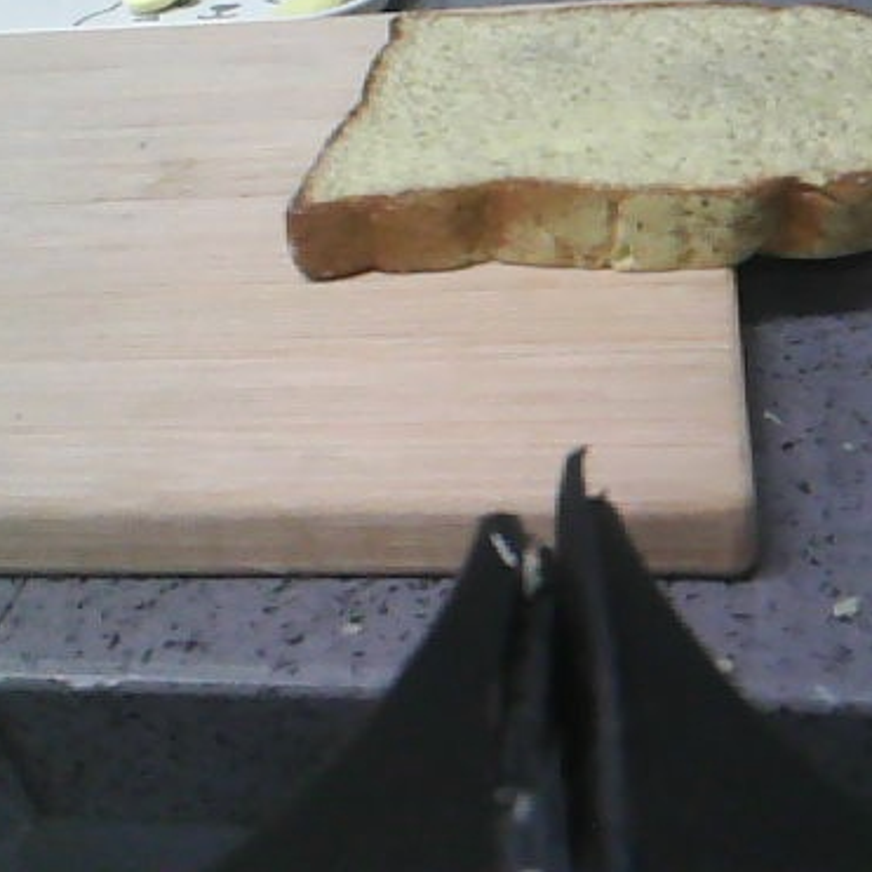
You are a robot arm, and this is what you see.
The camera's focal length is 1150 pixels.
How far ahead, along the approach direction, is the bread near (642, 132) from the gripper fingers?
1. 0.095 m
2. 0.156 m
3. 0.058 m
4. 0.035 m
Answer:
2.
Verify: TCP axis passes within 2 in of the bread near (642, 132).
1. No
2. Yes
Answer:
2.
